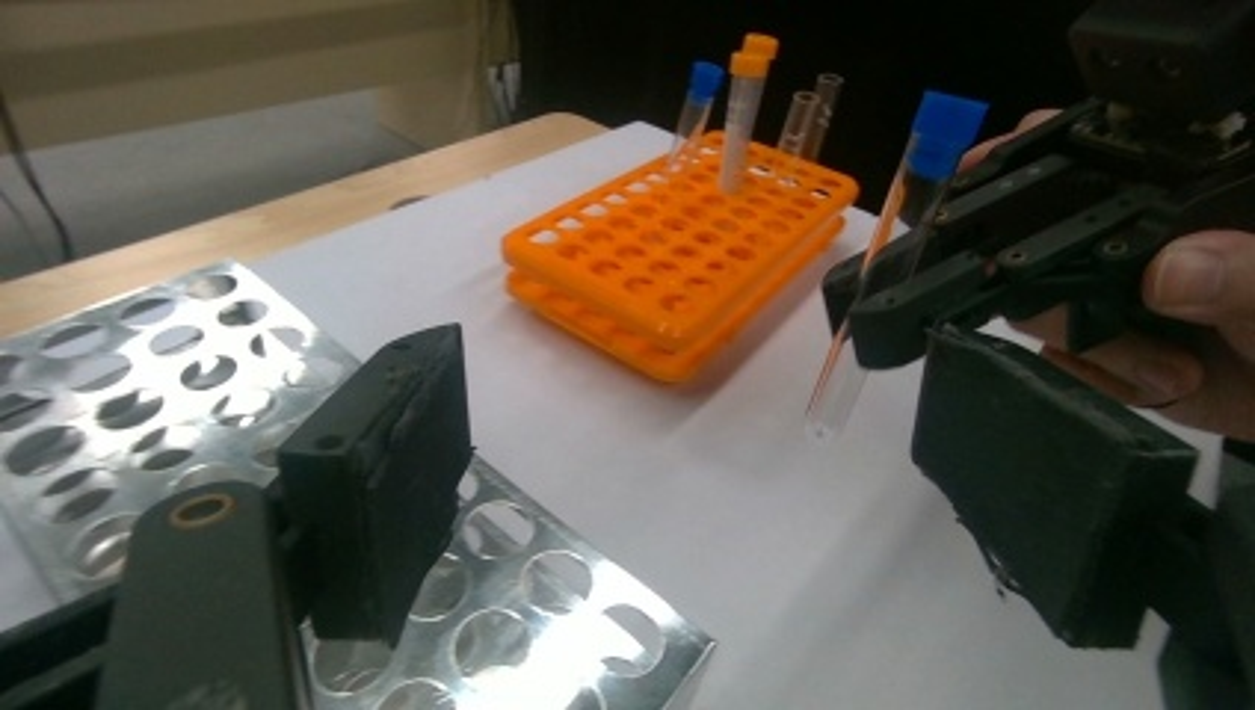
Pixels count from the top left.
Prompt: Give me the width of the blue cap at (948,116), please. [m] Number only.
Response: 0.016

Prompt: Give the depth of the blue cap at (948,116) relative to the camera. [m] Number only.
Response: 0.172

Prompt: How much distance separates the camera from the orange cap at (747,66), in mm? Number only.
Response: 379

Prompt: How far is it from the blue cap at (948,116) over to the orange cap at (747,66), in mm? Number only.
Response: 233

